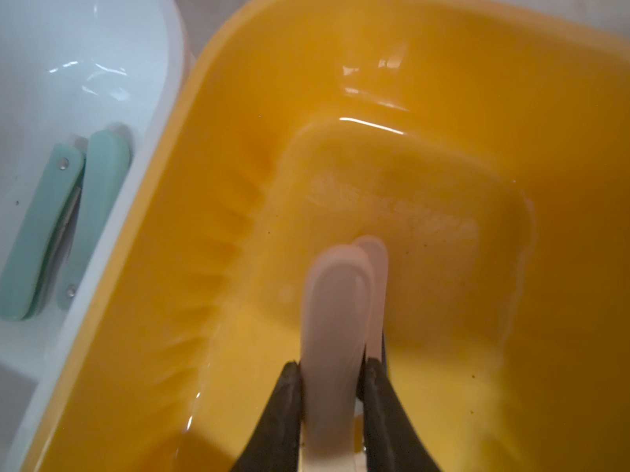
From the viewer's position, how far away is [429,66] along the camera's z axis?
0.333 feet

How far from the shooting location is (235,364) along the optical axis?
0.468 feet

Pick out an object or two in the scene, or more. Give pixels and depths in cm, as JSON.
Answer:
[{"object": "yellow box", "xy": [562, 163], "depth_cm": 10.4}, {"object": "peach-pink knife", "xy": [334, 310], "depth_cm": 8.8}]

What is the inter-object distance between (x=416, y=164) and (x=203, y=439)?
0.175 meters

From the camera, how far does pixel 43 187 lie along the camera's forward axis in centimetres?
16.7

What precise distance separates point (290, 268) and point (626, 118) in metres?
0.140

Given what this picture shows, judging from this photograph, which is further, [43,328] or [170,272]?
[43,328]

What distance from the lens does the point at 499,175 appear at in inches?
5.17

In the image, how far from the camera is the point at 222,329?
0.477ft

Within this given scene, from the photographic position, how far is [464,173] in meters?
0.136

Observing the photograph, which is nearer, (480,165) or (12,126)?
(480,165)

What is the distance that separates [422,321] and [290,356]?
0.229 feet

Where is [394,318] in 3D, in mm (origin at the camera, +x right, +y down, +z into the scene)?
(41, 39, 134)

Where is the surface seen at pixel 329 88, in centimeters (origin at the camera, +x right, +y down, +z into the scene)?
(0.7, -6.6, 12.6)

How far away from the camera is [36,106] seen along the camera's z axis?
176 mm

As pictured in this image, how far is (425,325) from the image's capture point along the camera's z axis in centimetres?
13.1

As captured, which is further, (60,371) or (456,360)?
(456,360)

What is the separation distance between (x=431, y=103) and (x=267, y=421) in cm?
13.0
